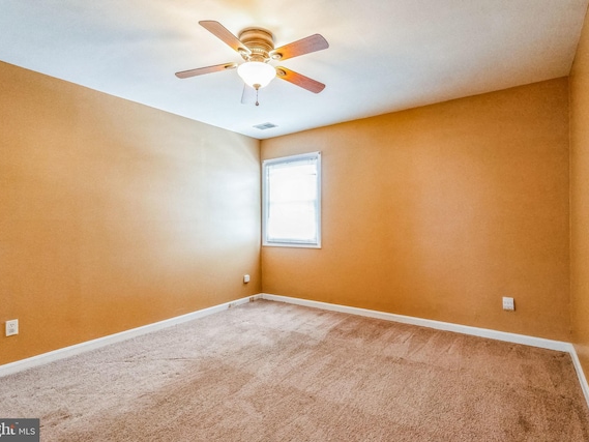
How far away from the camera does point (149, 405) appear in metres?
2.16

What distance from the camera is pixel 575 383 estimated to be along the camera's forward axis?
2.34 m

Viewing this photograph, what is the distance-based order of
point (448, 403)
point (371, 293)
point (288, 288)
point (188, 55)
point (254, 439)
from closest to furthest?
point (254, 439)
point (448, 403)
point (188, 55)
point (371, 293)
point (288, 288)

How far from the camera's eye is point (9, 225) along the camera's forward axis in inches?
106

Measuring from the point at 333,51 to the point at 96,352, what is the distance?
3.50 meters

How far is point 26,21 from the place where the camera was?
215 cm

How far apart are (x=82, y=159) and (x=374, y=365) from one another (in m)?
3.38

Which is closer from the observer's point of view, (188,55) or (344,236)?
(188,55)

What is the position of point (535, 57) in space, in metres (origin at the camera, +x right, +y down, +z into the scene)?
(2.01, -1.36, 2.59)

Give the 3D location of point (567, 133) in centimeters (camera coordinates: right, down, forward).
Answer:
(255, -82, 290)

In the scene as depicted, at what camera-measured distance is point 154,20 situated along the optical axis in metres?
2.13

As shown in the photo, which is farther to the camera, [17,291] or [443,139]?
[443,139]

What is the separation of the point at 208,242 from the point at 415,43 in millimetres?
3327

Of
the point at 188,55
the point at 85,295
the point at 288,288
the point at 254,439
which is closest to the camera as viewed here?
the point at 254,439

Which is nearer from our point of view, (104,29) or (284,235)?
(104,29)

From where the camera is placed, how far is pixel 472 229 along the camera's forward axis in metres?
3.39

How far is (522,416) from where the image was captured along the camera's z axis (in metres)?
1.98

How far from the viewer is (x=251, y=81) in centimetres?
227

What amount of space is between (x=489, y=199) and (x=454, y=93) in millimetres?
1188

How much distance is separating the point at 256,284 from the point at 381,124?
10.0 ft

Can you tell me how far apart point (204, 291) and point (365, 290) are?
7.13 ft

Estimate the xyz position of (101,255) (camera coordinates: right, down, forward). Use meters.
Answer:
(-1.98, 0.35, 3.28)

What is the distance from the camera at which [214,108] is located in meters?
3.76
